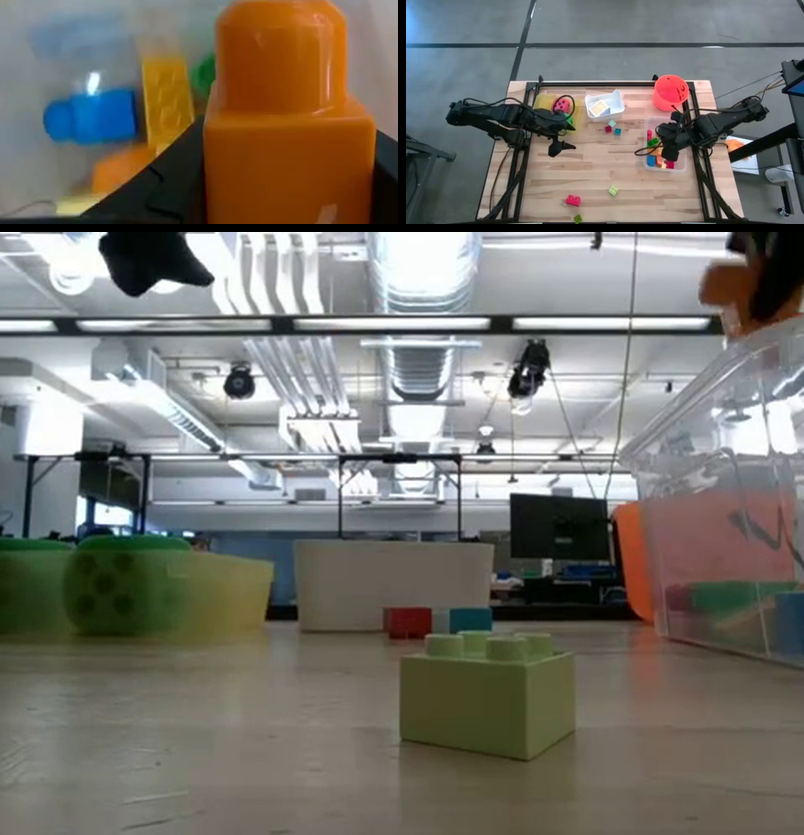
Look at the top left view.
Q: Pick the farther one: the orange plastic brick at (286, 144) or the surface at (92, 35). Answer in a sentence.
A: Between the orange plastic brick at (286, 144) and the surface at (92, 35), the one lying at greater depth is the surface at (92, 35).
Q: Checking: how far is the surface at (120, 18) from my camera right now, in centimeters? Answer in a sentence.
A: Looking through the camera, the surface at (120, 18) is about 30.8 cm away.
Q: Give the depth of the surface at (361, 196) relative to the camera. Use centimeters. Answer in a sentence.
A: The depth of the surface at (361, 196) is 7.3 cm.
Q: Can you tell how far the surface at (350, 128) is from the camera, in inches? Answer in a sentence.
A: From where the picture was taken, the surface at (350, 128) is about 2.8 in away.
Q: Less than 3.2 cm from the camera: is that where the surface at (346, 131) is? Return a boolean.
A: False
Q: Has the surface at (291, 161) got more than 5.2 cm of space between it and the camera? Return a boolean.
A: True
